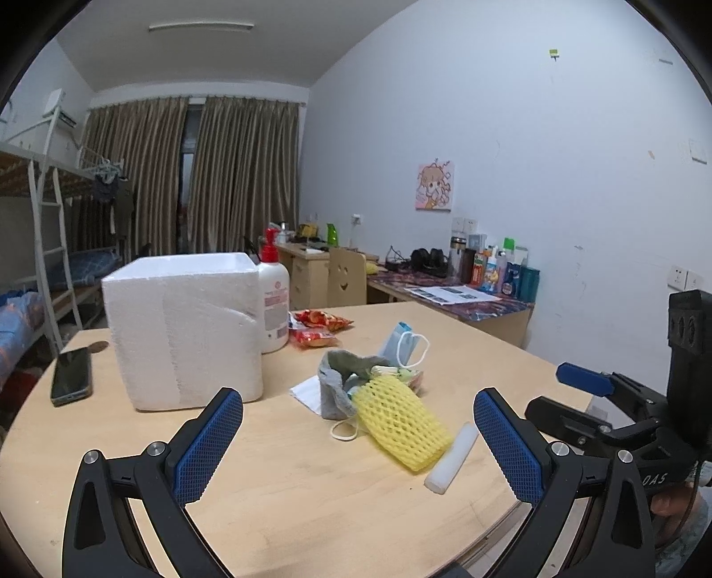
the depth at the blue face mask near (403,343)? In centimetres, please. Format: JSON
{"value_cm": 35.4}
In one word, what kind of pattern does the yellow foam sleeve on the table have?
Mesh
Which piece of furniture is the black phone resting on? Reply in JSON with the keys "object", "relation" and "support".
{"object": "black phone", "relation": "on", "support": "wooden table"}
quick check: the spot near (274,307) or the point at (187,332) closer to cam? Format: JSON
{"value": "point at (187,332)"}
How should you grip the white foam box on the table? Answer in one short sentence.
Grip one of its upper walls gently so the foam doesn't dent or crack.
